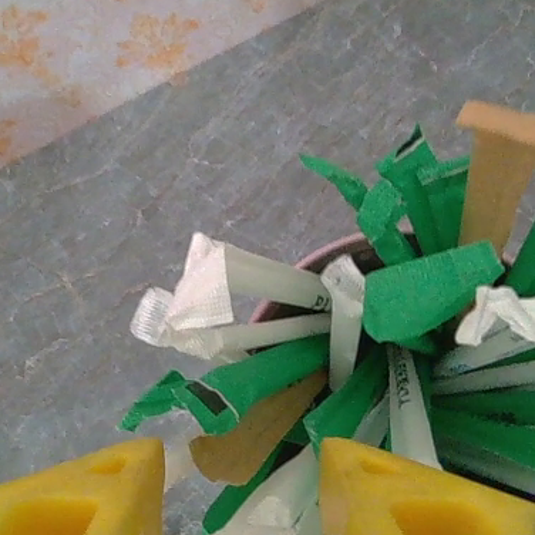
Input: Which way would you flick the wooden stick at (x=510, y=135), left or right from the camera's view, to shrink its gap to the straw at (x=342, y=278)?
Output: Left.
Input: If this photo were mirrored by mistake, on which side of the straw at (x=342, y=278) would the wooden stick at (x=510, y=135) appear, right or left?
Output: Left.
